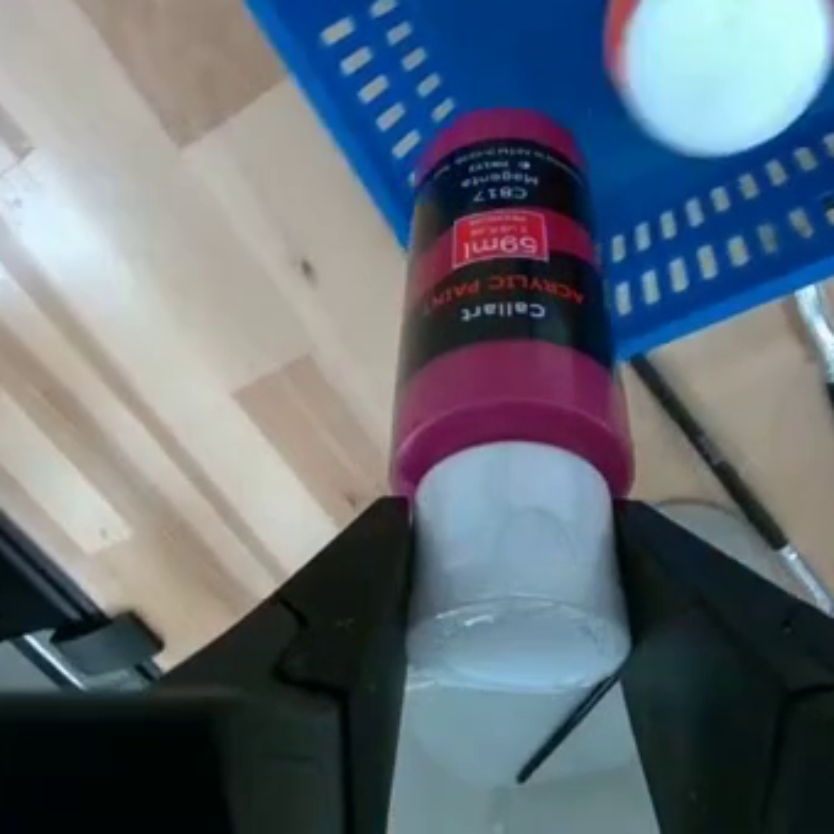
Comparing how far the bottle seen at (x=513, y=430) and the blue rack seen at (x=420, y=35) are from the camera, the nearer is the bottle.
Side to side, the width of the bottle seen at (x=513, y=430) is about 3.1 cm.
